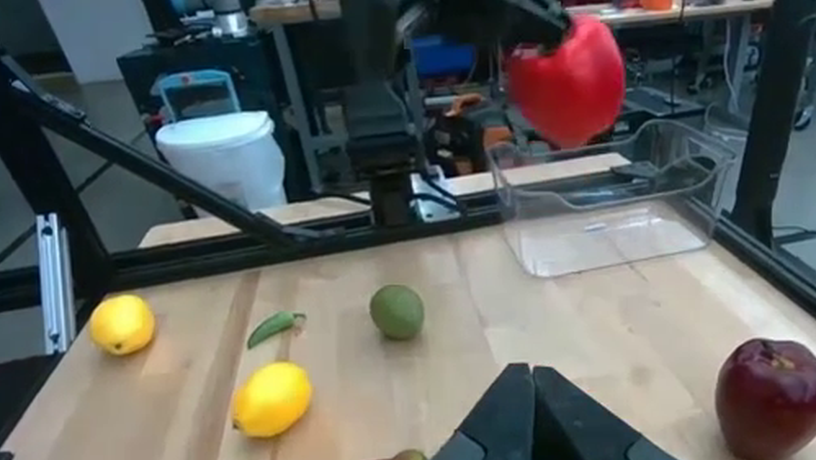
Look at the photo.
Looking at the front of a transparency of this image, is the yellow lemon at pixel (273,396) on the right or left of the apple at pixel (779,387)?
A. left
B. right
A
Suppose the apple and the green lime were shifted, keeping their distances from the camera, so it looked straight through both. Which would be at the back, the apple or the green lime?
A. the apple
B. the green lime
B
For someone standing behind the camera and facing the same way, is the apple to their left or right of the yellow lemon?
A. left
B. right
B
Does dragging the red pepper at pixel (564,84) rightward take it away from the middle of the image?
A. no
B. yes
B
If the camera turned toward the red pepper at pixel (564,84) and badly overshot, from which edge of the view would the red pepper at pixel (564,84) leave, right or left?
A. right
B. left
B
